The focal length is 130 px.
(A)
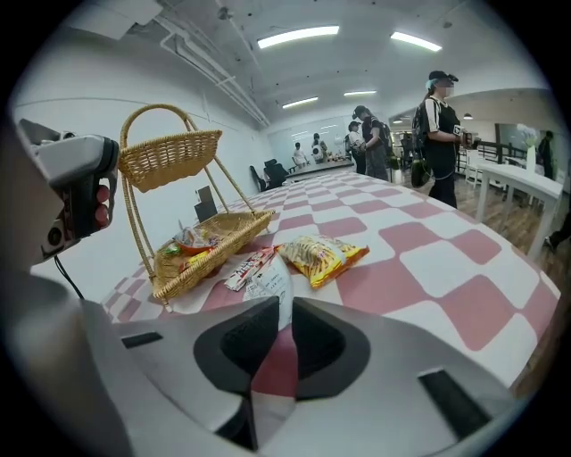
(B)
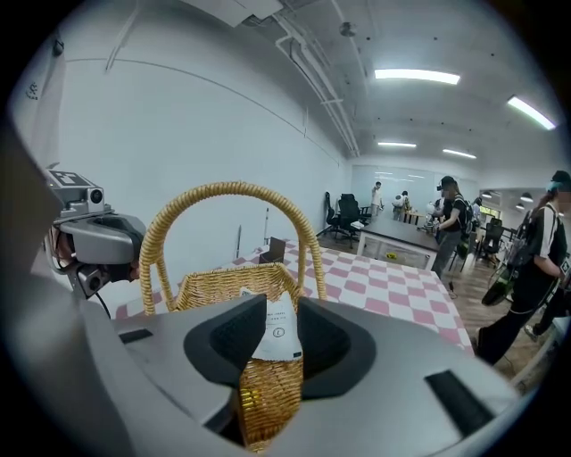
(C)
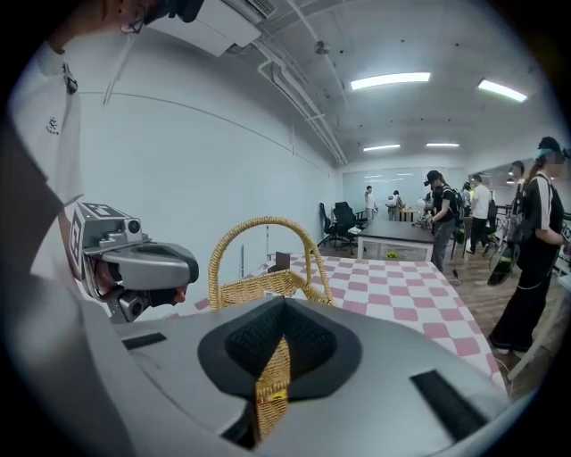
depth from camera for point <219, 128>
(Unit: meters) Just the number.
1.10
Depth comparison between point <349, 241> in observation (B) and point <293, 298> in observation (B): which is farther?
point <349, 241> in observation (B)
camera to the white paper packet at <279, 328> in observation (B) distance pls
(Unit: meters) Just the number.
0.12
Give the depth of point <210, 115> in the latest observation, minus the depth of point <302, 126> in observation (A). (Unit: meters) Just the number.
-3.29
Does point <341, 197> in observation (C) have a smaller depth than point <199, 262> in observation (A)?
No
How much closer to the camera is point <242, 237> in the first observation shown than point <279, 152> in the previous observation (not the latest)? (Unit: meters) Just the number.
1.45
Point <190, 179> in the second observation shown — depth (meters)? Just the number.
0.89
